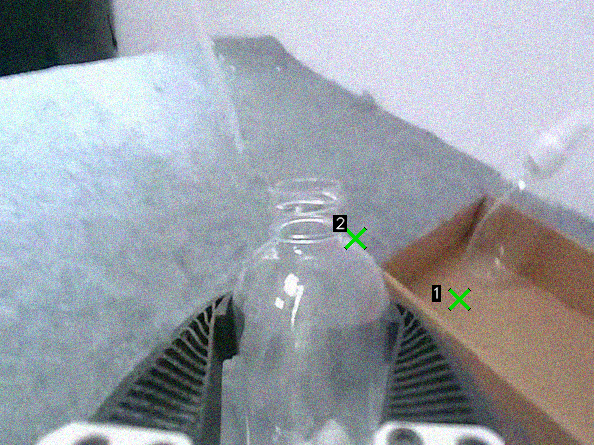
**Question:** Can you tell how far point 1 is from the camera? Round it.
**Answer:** Approximately 32 centimeters

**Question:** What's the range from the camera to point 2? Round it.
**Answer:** Approximately 36 centimeters

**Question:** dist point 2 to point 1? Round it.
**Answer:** Approximately 10 centimeters

